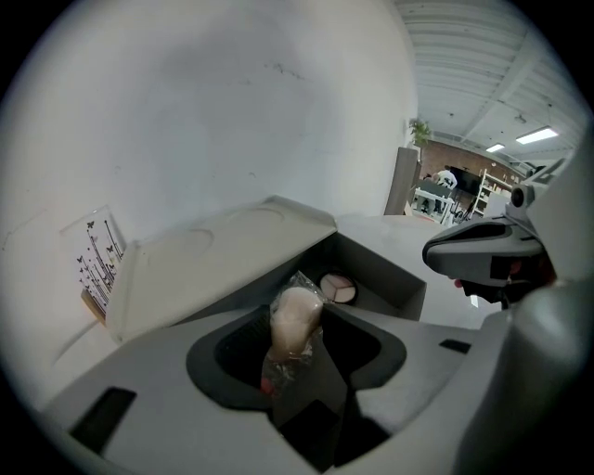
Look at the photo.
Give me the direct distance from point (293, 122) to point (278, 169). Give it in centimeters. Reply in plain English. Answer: 9.2cm
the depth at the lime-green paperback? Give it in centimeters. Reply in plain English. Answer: The camera can't see the lime-green paperback from here.
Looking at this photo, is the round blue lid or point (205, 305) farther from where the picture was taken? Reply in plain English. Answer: I can't find the round blue lid in this picture.
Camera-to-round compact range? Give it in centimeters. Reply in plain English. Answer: Around 15.0cm.
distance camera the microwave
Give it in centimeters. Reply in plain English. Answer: There isn't a microwave in this view.
